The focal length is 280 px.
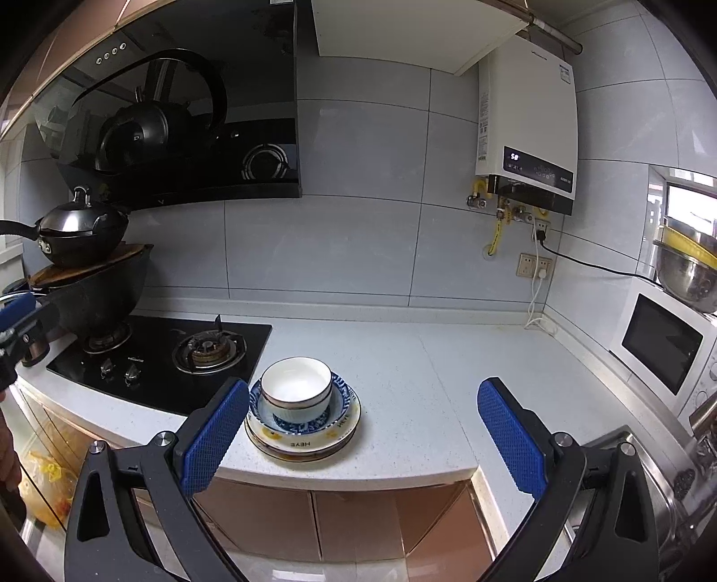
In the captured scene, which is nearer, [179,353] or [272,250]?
[179,353]

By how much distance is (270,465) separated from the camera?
1.233 feet

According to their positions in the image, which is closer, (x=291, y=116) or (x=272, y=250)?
(x=291, y=116)

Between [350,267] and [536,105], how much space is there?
783 mm

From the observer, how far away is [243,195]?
66.9 cm

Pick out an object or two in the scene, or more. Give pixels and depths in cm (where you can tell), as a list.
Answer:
- blue-and-white patterned bowl (341, 394): 44.9 cm
- black glass two-burner gas hob (161, 358)
- white microwave oven (663, 340)
- steel sink (650, 452)
- white speckled desk (426, 381): 62.9 cm

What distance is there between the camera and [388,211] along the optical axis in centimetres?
78.3

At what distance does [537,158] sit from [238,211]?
90.2cm

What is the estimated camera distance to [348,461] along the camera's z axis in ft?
1.328

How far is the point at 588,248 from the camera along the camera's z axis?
0.703 meters

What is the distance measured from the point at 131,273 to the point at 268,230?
1.411 ft

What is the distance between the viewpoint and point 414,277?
87.2 centimetres

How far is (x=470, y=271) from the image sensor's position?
0.877 m

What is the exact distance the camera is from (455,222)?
0.808 metres

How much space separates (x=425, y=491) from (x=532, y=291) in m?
0.845

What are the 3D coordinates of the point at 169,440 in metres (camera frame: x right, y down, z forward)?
(-0.059, 0.043, 0.061)

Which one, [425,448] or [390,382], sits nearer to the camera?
[425,448]

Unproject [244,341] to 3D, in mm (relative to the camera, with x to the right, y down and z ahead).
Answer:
(-317, 107, 698)
